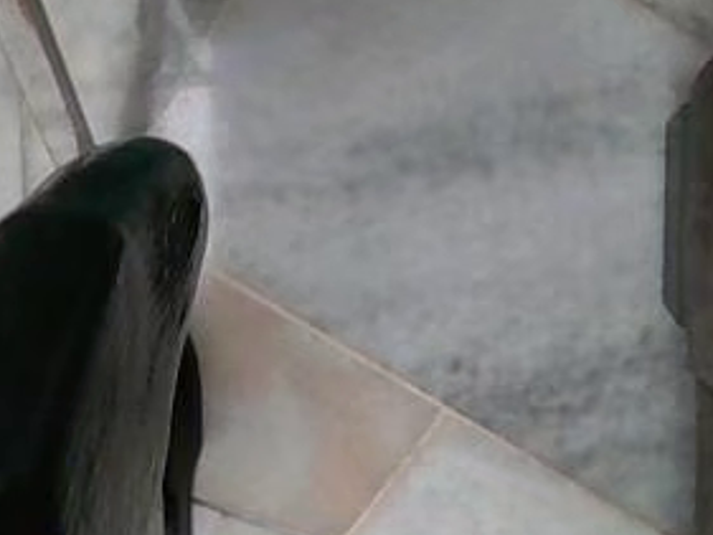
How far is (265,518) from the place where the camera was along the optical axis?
2.167ft

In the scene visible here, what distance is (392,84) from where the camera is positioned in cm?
64.1

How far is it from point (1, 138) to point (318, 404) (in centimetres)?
25.9

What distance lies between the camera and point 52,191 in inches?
3.18

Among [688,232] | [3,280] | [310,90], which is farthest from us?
[310,90]

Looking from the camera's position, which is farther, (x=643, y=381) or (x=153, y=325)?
(x=643, y=381)

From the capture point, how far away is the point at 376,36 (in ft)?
2.092

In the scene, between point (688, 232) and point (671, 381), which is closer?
point (688, 232)

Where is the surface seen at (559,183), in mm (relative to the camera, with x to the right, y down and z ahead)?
(127, -54, 654)

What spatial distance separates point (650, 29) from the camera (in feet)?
2.132

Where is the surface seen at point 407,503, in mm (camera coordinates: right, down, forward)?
(31, 147, 665)

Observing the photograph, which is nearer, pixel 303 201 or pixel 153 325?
pixel 153 325

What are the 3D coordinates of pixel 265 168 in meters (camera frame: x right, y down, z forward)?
(-0.058, -0.062, 0.641)

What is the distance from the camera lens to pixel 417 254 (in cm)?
65.2

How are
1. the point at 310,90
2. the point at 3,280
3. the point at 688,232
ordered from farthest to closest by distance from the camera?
the point at 310,90 > the point at 688,232 > the point at 3,280

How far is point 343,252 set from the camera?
2.128 ft

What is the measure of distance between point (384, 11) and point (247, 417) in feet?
0.882

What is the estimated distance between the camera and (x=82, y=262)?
7.0cm

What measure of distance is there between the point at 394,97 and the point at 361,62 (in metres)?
0.030

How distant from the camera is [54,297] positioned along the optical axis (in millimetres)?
67

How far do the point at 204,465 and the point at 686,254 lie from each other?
31.6 cm

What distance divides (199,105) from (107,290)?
0.581 metres

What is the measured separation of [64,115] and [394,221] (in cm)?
23.8
